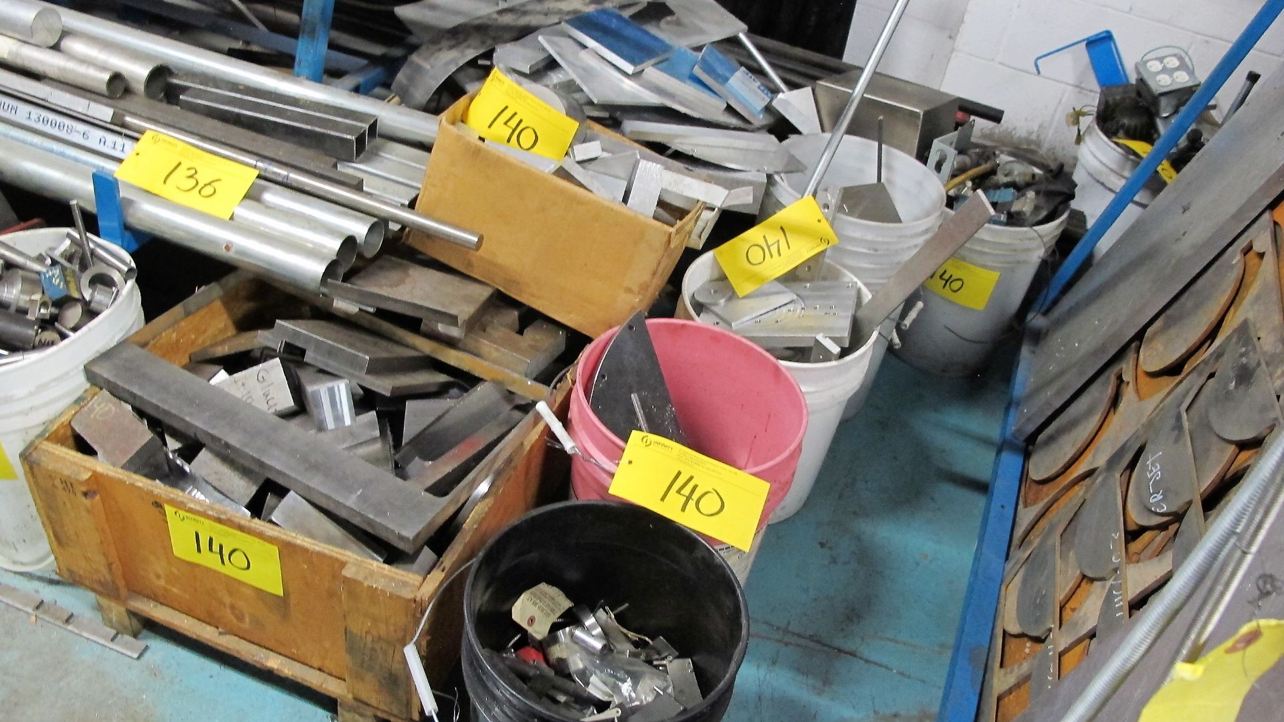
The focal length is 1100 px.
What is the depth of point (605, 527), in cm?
139.3
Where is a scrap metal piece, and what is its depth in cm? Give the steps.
Location: (270, 446)
Opposite edges: (95, 358), (434, 528)
Apparent size = √((434 - 95)² + (528 - 358)²) = 379 px
Physical size ≈ 47.5 cm
Depth = focal length · physical size / apparent size = 1100 · 47.5 / 379 = 137.9 cm
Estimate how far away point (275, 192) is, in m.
1.581
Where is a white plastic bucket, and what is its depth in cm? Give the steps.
Location: (812, 382)
Opposite edges: (711, 253), (819, 472)
Apparent size = √((819 - 711)² + (472 - 253)²) = 244 px
Physical size ≈ 37.1 cm
Depth = focal length · physical size / apparent size = 1100 · 37.1 / 244 = 167.3 cm
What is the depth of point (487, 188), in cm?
156.5
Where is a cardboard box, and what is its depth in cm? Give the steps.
Location: (544, 235)
Opposite edges: (425, 176), (659, 292)
Apparent size = √((659 - 425)² + (292 - 176)²) = 261 px
Physical size ≈ 37.1 cm
Depth = focal length · physical size / apparent size = 1100 · 37.1 / 261 = 156.4 cm
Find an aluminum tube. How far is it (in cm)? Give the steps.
Location: (317, 185)
Opposite edges: (125, 118), (479, 244)
Apparent size = √((479 - 125)² + (244 - 118)²) = 376 px
Physical size ≈ 54.3 cm
Depth = focal length · physical size / apparent size = 1100 · 54.3 / 376 = 158.9 cm
